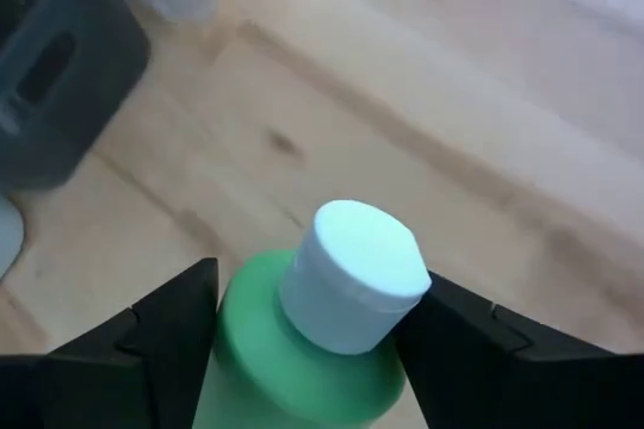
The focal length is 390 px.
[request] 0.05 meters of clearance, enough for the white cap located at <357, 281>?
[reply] Yes
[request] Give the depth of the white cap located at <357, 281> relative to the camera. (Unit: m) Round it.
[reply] Approx. 0.07 meters
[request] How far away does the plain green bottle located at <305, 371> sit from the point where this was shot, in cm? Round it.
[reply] Approx. 8 centimeters
